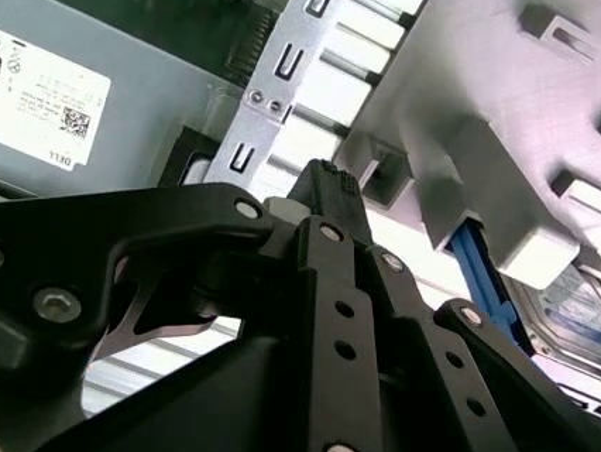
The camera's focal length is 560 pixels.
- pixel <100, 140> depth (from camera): 8.2 in.
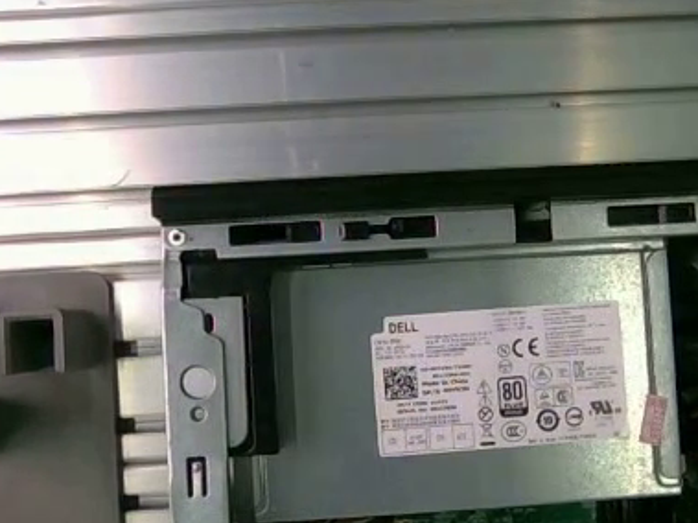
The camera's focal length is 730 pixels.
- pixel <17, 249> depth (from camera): 14.9 in.
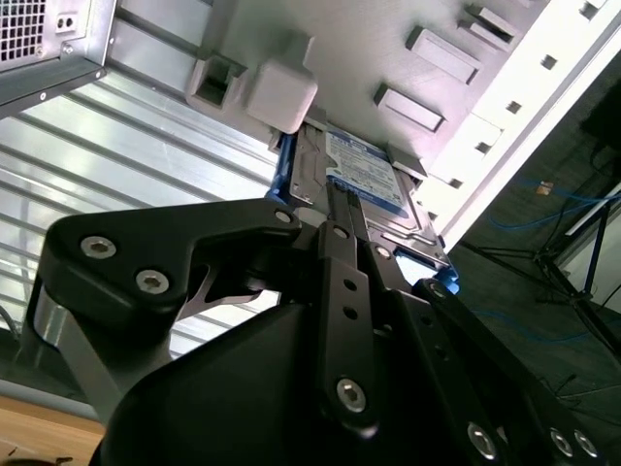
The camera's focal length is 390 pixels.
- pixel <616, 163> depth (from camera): 46.7 in.
